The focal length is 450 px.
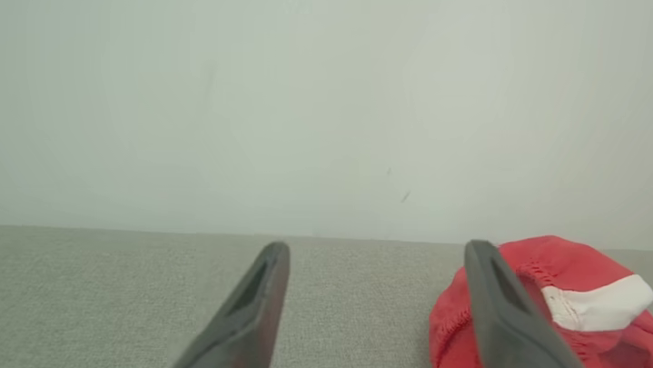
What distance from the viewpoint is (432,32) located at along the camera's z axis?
1.947ft

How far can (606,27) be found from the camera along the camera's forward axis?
2.016 feet

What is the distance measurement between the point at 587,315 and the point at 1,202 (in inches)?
26.39

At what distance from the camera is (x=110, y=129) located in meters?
0.587

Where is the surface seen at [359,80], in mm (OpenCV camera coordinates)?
(47, -134, 601)

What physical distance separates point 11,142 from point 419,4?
530mm

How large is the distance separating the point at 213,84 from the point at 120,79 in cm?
10.8

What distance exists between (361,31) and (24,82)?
1.322ft

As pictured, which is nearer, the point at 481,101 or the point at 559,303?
the point at 559,303

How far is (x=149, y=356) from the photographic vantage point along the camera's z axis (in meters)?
0.280

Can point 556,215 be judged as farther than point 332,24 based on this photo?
Yes

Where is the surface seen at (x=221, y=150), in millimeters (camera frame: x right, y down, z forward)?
(-133, -42, 608)

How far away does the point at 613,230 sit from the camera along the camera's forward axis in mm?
712

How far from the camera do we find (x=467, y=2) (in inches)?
23.12

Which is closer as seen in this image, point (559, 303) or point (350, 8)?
point (559, 303)

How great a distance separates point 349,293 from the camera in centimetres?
36.9

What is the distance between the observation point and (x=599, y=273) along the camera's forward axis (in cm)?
24.6
